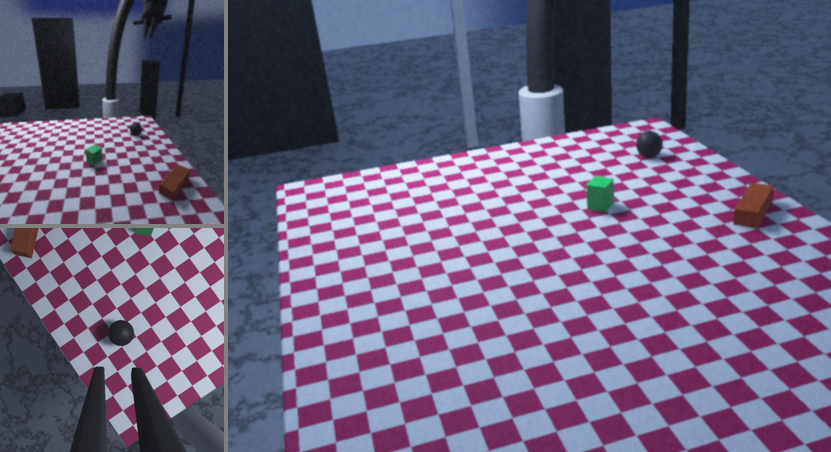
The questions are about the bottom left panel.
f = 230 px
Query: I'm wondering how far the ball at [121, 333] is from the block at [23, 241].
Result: ~8.9 inches
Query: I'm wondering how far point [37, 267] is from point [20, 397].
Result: ~32.5 inches
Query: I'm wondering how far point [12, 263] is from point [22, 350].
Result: ~28.9 inches
